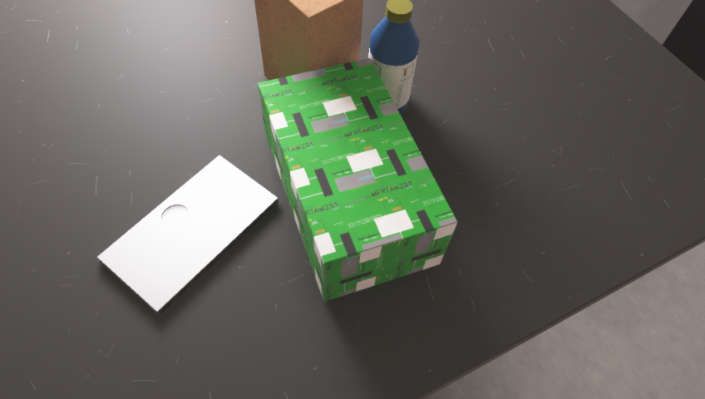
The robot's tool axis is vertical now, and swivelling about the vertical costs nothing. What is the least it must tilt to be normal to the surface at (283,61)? 90°
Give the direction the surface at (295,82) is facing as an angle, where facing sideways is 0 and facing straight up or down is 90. 90°
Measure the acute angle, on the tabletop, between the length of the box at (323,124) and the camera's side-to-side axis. 70°
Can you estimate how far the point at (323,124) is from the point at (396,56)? 12.8 centimetres
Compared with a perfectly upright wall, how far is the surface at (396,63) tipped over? 0°
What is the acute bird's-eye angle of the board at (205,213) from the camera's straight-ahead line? 35°
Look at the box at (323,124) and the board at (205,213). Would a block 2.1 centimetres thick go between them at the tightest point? No
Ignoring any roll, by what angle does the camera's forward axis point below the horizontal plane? 58°
